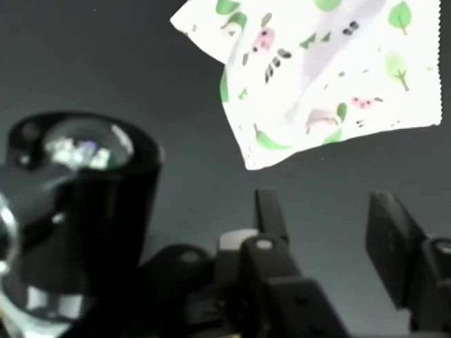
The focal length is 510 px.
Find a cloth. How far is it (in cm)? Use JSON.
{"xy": [310, 12], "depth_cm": 26.3}
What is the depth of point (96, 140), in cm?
13.1
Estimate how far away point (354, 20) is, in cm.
26.2
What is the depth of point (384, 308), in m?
0.411
